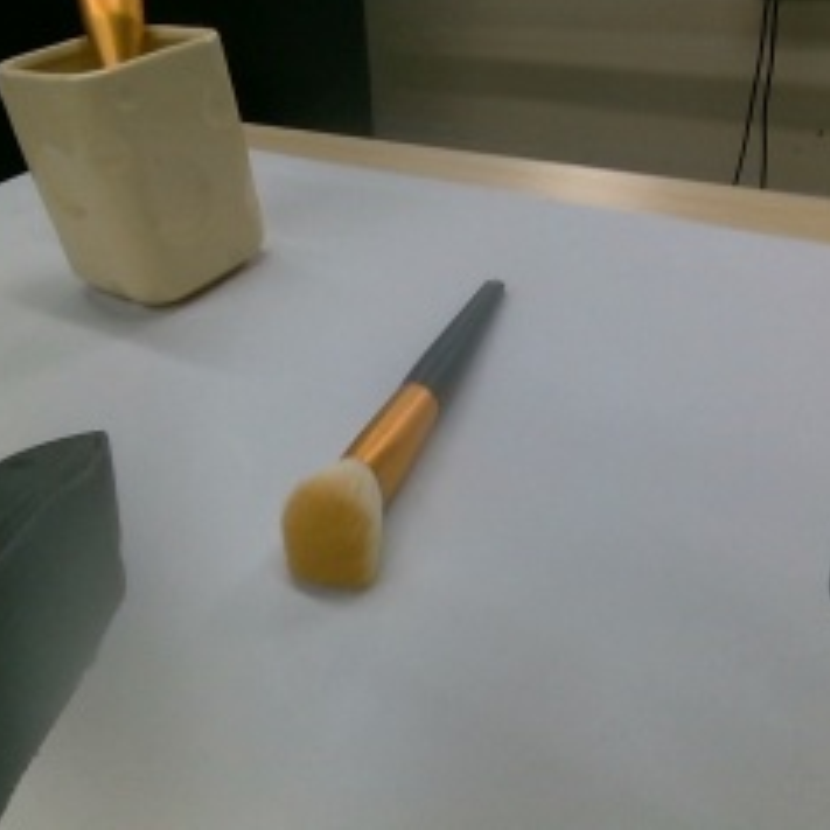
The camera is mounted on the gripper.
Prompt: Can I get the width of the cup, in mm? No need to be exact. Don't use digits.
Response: Ninety-eight millimetres

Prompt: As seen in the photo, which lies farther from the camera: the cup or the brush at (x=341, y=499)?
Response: The cup

